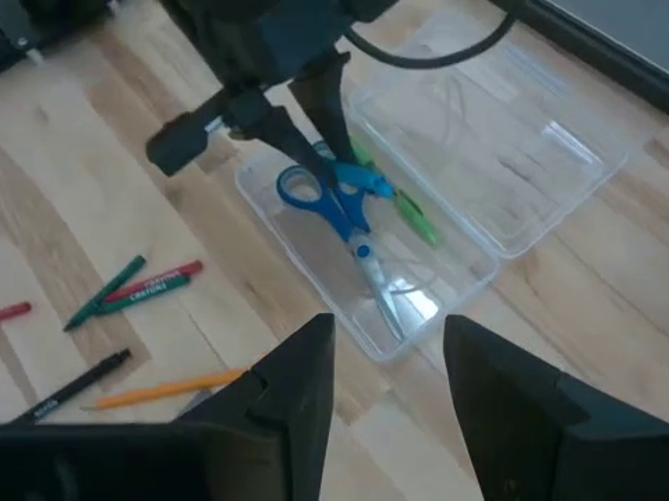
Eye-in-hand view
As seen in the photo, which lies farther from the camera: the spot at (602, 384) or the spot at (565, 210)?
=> The spot at (565, 210).
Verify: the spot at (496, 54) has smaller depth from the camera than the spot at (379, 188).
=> Nope.
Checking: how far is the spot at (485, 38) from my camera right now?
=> Around 45.8 centimeters.
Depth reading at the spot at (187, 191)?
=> Around 43.5 centimeters.
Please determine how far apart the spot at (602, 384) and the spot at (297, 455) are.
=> Around 34.0 centimeters.
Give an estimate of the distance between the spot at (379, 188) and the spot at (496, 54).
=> Around 26.2 centimeters.
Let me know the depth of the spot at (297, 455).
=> Around 6.5 centimeters.
